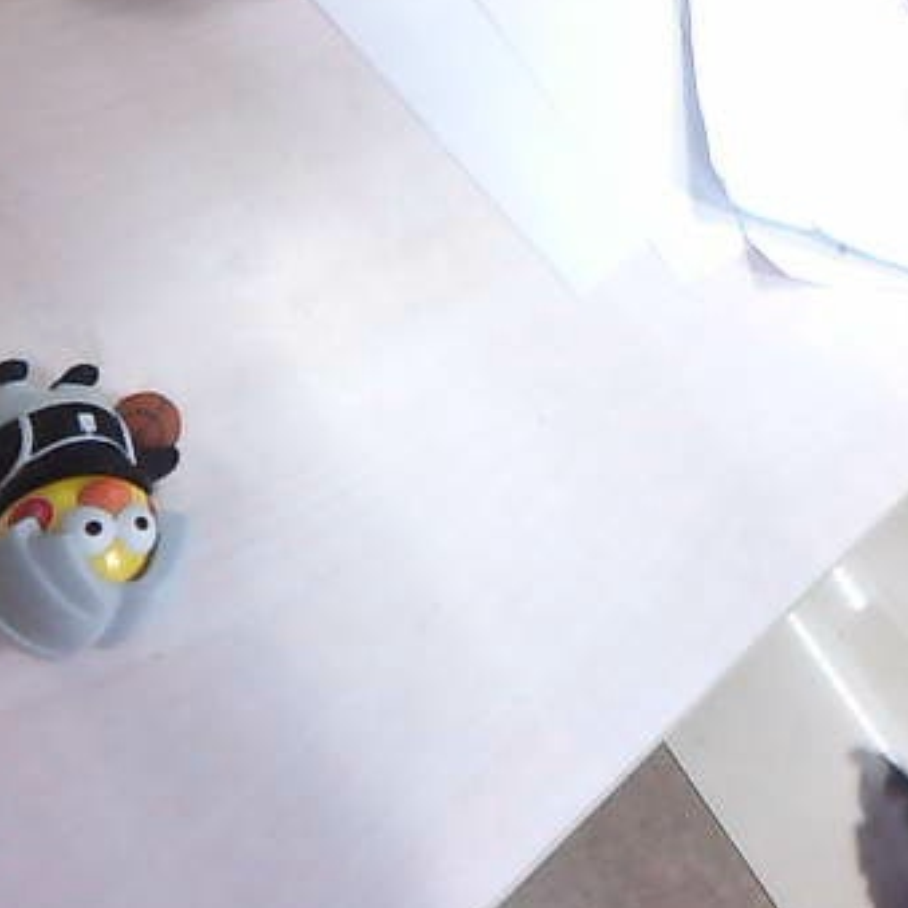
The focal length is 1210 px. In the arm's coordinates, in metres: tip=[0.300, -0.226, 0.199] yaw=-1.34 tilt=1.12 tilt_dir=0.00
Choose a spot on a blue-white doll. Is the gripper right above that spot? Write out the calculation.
Blue-white doll: pixel (76, 512)
Going straight down, the gripper lands: below the image
Error right in the image ~ -0.018 m
Error up in the image ~ 0.073 m
Image right, in the arm's axes = (cos(yaw), sin(yaw)) = (cos(-1.34), sin(-1.34)) = (0.229, -0.973)
Image up, in the arm's axes = (-sin(yaw), cos(yaw)) = (0.973, 0.229)
Move = error right * image right + error up * image up = -0.018 * (0.229, -0.973) + 0.073 * (0.973, 0.229) = (0.067, 0.034) m
Goal = tip + move = (0.300, -0.226) + (0.067, 0.034) = (0.367, -0.192) m
Distance to move = sqrt(0.067**2 + 0.034**2) = 0.075 m
Lined up (within 0.02 m)? 0.075 >= 0.02, so no
